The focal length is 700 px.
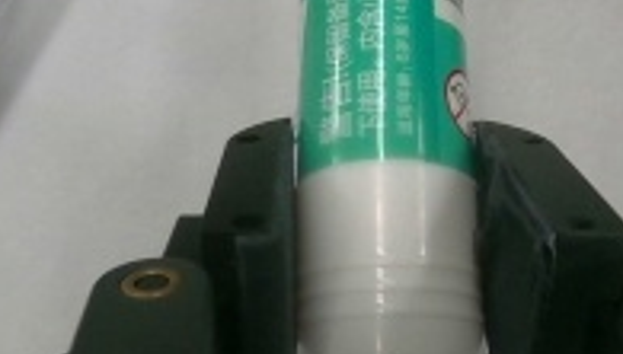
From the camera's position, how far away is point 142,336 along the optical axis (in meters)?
0.07

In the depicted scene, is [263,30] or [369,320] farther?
[263,30]

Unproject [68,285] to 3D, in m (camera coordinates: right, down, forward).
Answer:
(-0.059, 0.027, 0.169)

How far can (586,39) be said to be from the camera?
203 millimetres

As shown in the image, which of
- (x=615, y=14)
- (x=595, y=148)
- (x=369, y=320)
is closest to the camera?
(x=369, y=320)

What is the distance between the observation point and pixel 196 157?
0.607 ft

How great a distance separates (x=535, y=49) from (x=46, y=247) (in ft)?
0.47

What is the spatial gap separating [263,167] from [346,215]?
0.54 inches

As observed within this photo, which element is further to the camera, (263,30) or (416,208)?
(263,30)

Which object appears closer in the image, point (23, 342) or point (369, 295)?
point (369, 295)

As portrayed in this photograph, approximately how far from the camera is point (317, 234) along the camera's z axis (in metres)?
0.09

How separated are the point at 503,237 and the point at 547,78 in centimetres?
12.2

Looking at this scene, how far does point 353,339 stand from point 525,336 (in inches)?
0.82

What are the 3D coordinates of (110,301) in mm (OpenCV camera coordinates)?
(-21, 13, 73)

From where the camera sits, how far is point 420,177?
0.292ft

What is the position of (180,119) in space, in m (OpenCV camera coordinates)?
(-0.035, -0.015, 0.190)

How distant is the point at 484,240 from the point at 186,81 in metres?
0.12

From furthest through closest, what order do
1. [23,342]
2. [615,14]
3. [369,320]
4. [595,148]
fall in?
[615,14], [595,148], [23,342], [369,320]

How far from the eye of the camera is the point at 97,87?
19.5cm

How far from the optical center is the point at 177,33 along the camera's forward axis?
20.2 cm

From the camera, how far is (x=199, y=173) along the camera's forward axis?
18.3 cm

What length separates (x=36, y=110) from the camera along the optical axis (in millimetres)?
192

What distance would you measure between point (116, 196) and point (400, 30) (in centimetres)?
10.8
